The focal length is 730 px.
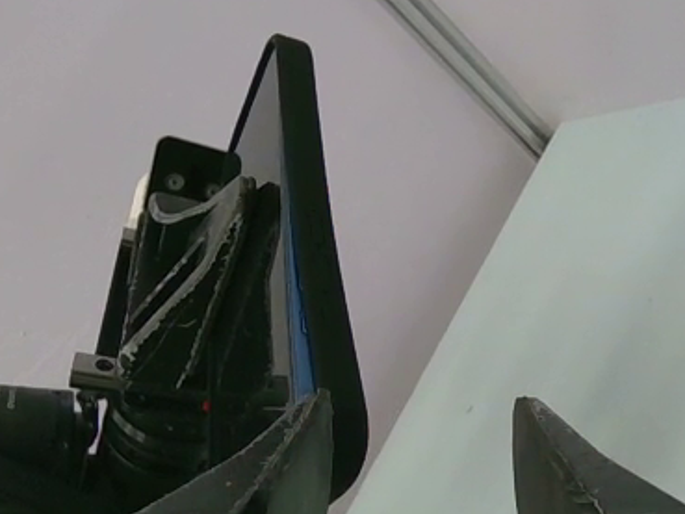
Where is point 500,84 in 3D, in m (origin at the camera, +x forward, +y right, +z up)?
(0.852, 0.184, 0.200)

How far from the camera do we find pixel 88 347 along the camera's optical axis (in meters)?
0.68

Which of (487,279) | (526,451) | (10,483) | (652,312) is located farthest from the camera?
(487,279)

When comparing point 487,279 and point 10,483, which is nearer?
point 10,483

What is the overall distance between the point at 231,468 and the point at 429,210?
751mm

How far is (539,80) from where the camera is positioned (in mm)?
815

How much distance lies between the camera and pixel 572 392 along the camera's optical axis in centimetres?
58.2

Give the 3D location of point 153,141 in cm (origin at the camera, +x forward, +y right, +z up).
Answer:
(70.6, -17.2, 10.4)

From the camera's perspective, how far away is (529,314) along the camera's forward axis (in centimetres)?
68.6

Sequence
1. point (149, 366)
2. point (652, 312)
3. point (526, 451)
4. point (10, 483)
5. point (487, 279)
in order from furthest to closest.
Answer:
1. point (487, 279)
2. point (652, 312)
3. point (10, 483)
4. point (149, 366)
5. point (526, 451)

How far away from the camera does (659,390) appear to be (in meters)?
0.51

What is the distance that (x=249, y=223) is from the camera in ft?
0.70

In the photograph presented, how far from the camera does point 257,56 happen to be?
75.1 centimetres

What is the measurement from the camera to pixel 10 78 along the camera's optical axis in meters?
0.66

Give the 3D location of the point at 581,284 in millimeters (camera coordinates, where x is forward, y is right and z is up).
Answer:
(652, 221, -25)

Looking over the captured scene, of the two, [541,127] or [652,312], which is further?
[541,127]

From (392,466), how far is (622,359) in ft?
0.89

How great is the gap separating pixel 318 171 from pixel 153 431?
0.15 meters

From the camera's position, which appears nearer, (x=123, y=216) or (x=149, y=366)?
(x=149, y=366)

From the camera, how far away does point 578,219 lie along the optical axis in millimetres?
712

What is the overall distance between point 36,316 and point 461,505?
405 millimetres

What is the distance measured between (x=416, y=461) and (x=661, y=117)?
0.42 metres

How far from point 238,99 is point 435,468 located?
1.327ft
